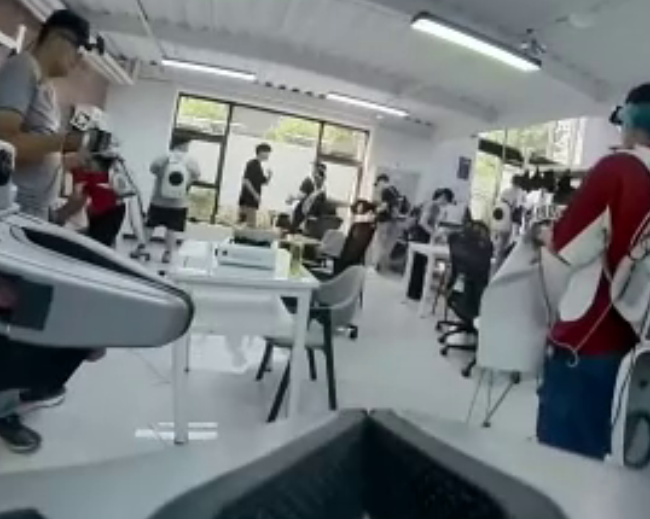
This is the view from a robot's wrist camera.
1. closer to camera: the surface at (216, 423) or the surface at (242, 351)?
the surface at (216, 423)
2. closer to camera: the surface at (315, 331) or the surface at (506, 54)?
the surface at (315, 331)
3. closer to camera: the surface at (165, 423) or the surface at (559, 15)?
the surface at (165, 423)
4. Let me know the depth of the surface at (221, 346). Report lengths in feet.
about 8.3 feet
5. Please compute the straight-line distance between the surface at (216, 423) and the surface at (315, 331). Report lengths in feet.
about 2.2 feet
6. Now find how far the surface at (165, 423) is from the surface at (242, 351). Report lengths in feet.
about 3.0 feet
